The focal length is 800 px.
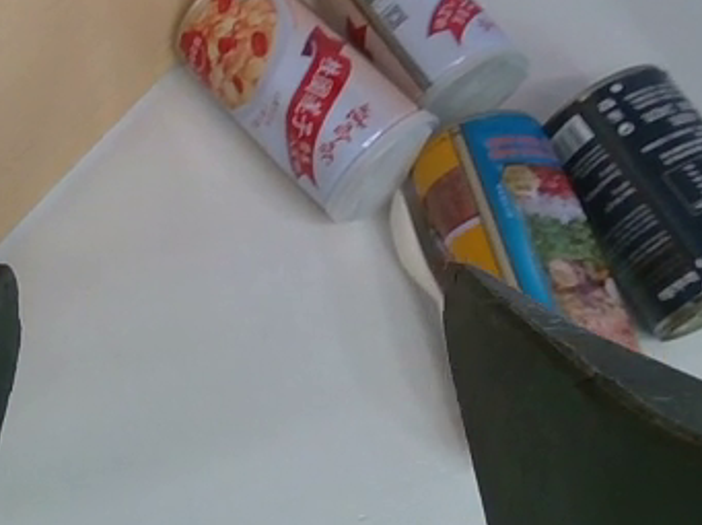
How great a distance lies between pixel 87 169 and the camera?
0.373m

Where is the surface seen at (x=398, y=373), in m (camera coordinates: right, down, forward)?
(0.020, 0.048, 0.364)

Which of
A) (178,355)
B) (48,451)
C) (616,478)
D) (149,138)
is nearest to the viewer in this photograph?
(616,478)

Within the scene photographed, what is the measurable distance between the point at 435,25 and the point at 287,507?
8.99 inches

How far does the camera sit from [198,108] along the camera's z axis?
1.331 ft

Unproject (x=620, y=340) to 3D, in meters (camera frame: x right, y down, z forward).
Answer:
(0.101, 0.029, 0.324)

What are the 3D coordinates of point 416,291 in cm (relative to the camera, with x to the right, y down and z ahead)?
(3.0, 1.3, 38.6)

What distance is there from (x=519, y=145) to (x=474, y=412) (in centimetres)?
23.9

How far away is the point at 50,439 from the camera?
1.038 feet

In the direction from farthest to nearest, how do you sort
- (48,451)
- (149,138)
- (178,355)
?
1. (149,138)
2. (178,355)
3. (48,451)

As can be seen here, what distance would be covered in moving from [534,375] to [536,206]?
0.244 meters

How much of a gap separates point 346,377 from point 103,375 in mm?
105

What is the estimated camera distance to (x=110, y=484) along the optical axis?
31.4cm

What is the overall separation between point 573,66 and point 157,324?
289 millimetres

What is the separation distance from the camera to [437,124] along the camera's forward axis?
37.2 cm

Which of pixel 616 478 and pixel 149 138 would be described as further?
pixel 149 138

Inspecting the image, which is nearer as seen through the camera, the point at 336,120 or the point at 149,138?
the point at 336,120

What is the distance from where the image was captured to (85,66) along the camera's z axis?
1.056 ft

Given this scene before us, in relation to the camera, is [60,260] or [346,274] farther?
[346,274]

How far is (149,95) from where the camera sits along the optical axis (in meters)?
0.398

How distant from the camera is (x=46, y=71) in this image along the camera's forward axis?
0.961 feet

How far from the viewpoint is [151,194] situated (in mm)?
377

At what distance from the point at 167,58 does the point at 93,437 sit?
19.1cm
